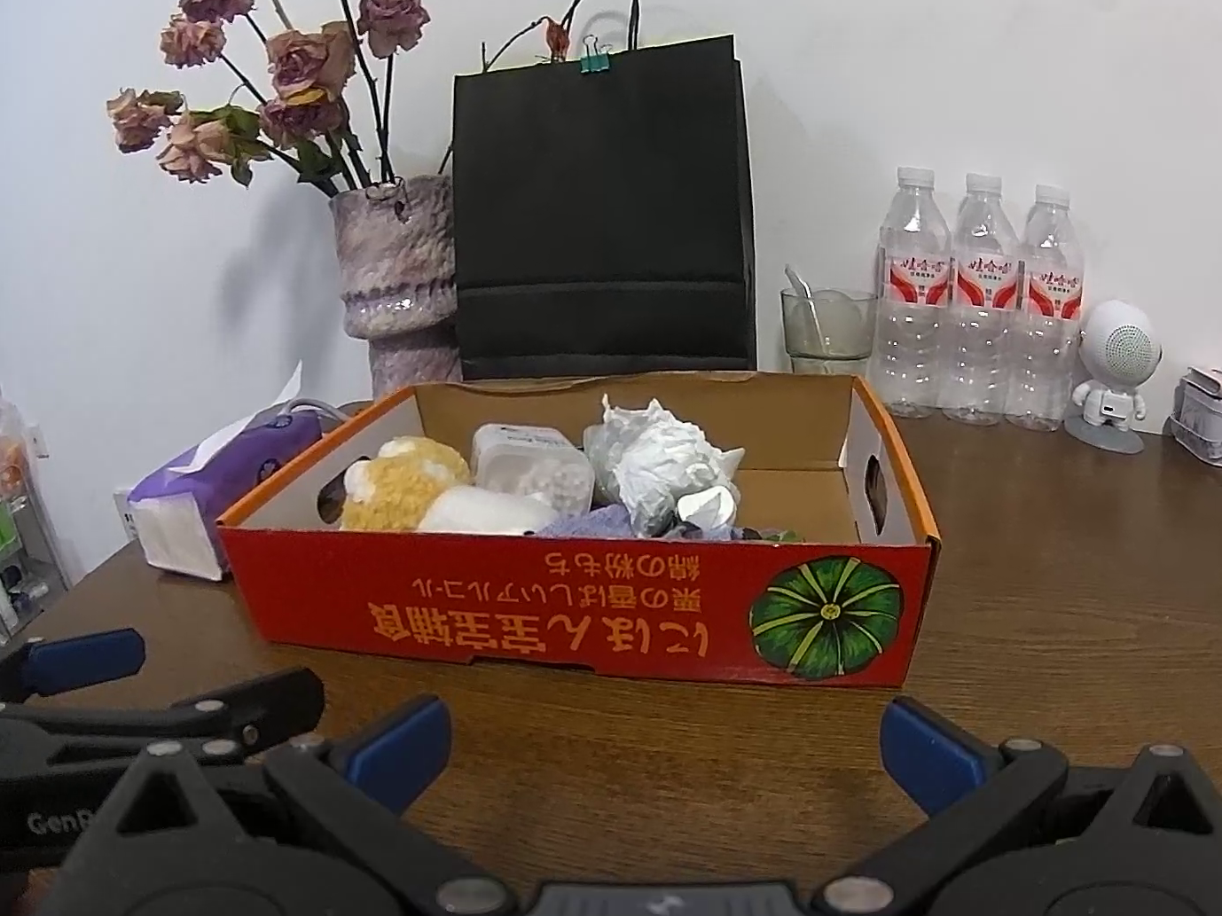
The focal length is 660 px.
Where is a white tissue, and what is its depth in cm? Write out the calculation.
Location: (647, 457)
Edge pixels: (630, 516), (684, 422)
Apparent span = sqrt((684 - 630)^2 + (516 - 422)^2) = 108 px
Physical span ≈ 5.5 cm
Distance = focal length * physical span / apparent span = 660 * 5.5 / 108 = 33.6 cm
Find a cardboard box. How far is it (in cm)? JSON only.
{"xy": [830, 609], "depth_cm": 24.2}
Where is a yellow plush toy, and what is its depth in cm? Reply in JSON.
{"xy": [391, 489], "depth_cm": 28.7}
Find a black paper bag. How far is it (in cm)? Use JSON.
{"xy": [603, 205], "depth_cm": 47.5}
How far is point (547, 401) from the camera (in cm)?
45.5
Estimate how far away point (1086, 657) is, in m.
0.27
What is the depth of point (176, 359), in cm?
79.2
